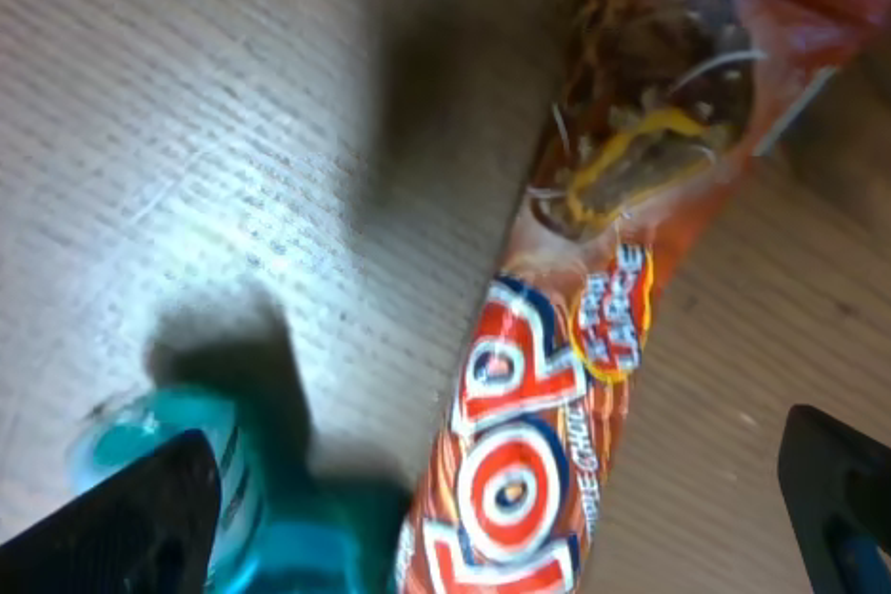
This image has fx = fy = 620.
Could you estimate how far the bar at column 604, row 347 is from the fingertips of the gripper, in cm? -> 4.3 cm
